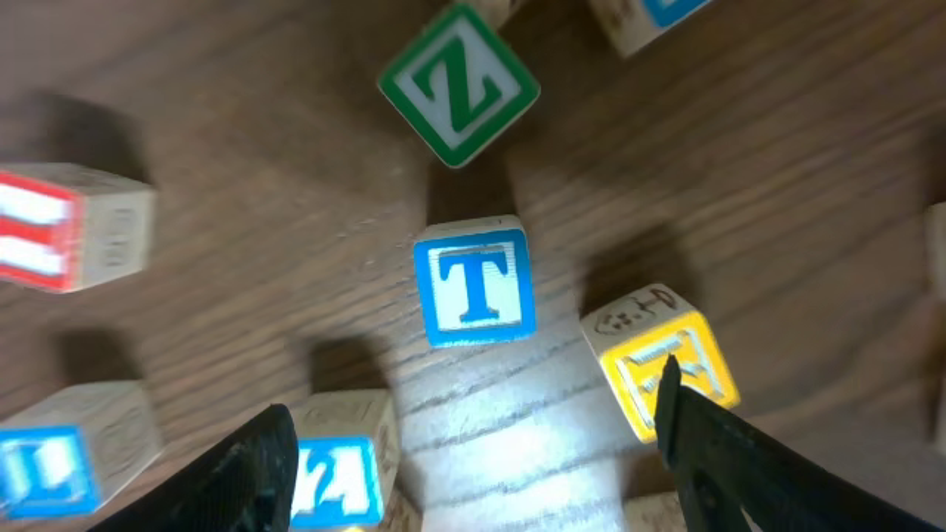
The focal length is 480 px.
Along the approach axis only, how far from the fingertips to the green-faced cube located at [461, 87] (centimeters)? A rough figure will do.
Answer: 5
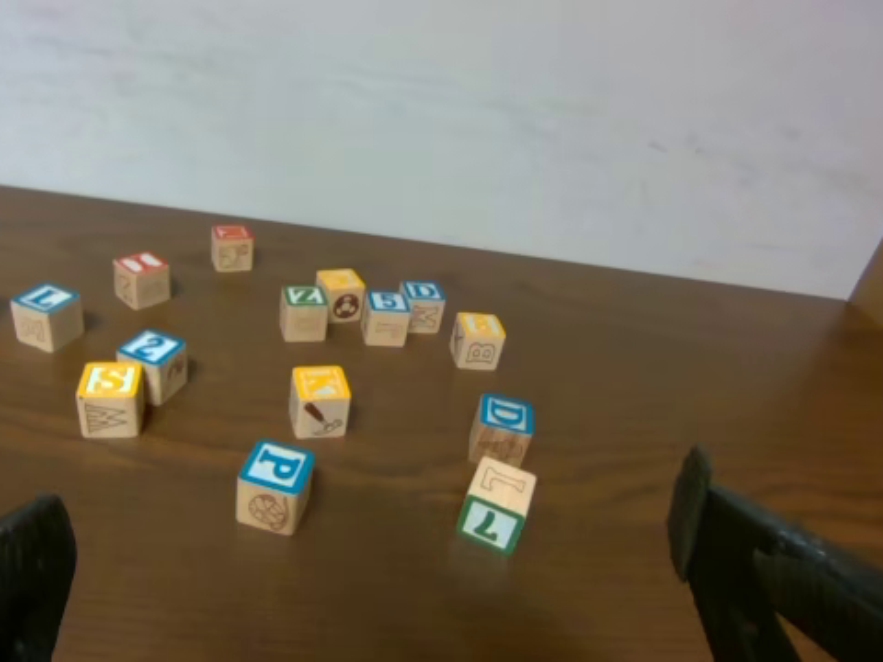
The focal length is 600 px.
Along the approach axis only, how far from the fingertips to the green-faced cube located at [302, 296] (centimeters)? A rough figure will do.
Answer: 33
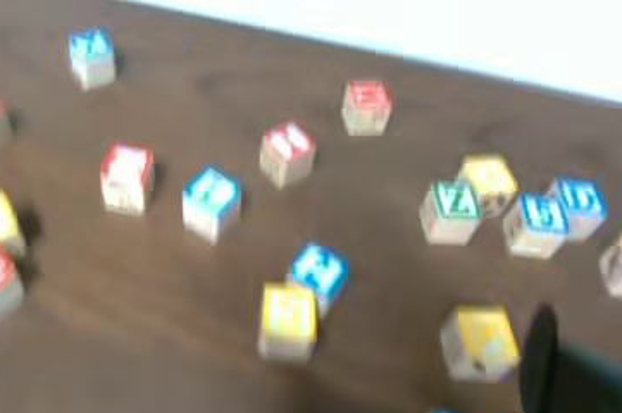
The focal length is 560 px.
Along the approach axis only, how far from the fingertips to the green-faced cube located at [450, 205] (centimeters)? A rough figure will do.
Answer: 28
